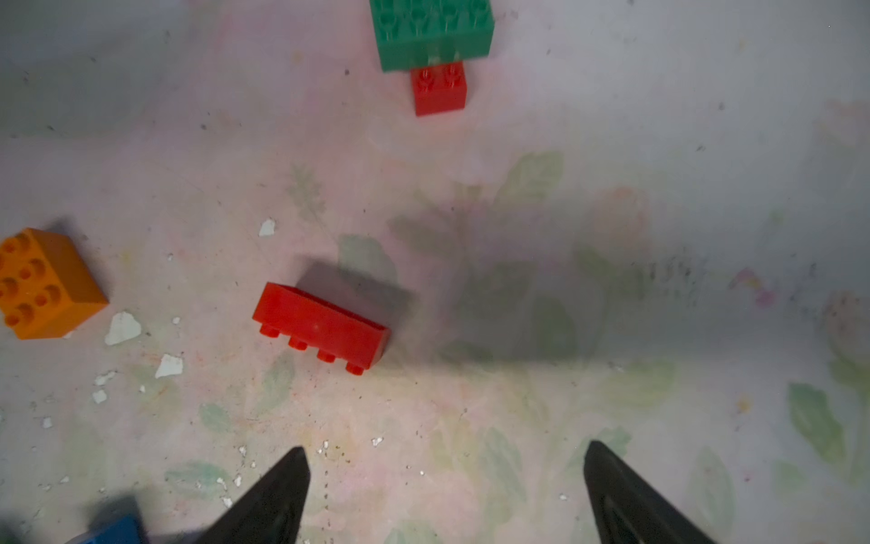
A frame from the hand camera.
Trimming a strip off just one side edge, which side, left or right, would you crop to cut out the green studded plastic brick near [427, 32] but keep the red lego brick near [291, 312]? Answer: Right
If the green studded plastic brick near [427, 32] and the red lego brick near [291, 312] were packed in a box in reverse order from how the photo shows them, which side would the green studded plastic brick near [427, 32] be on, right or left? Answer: Left
